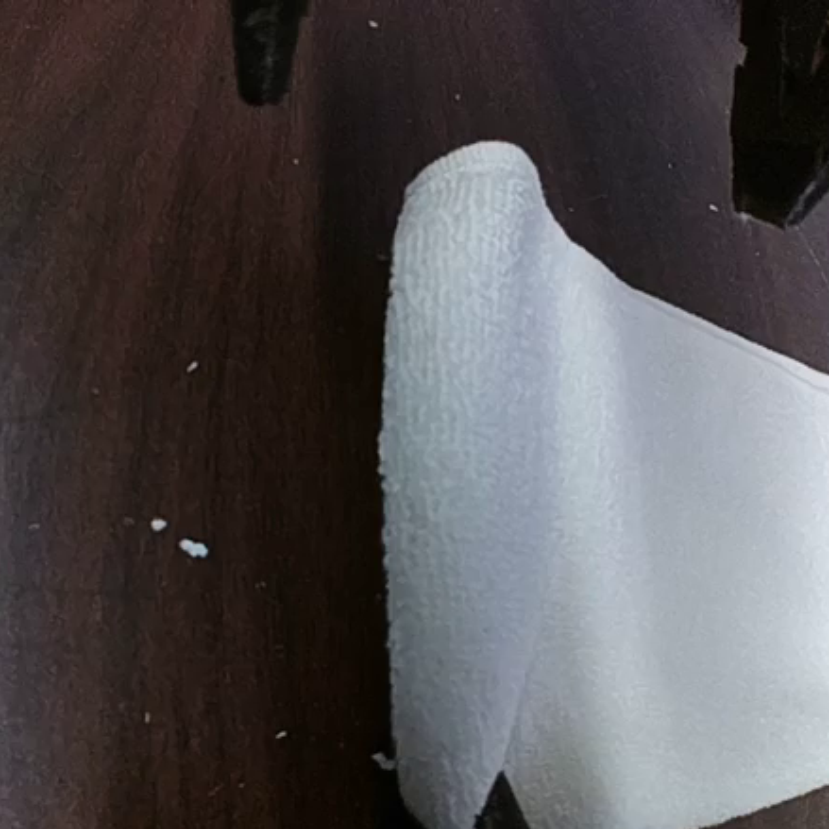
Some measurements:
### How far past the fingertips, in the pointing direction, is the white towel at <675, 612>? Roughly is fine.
4 cm forward.

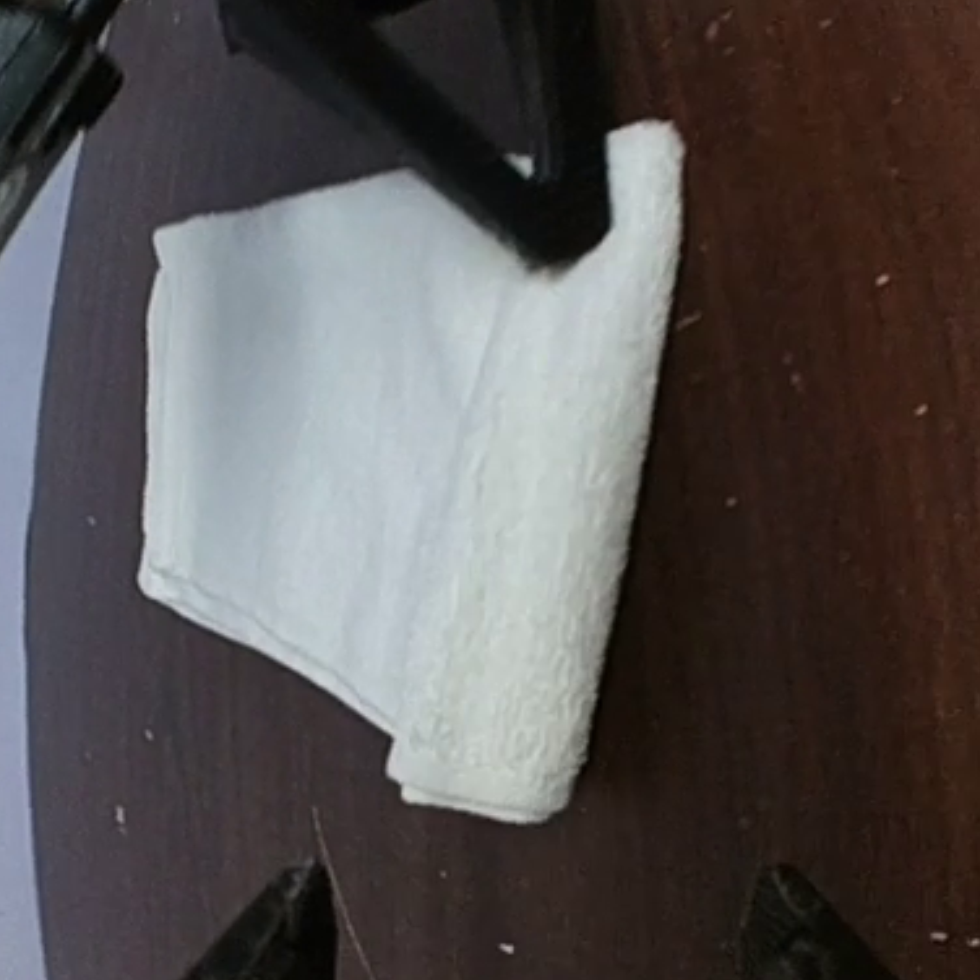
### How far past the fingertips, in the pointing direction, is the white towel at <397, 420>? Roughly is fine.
12 cm forward.

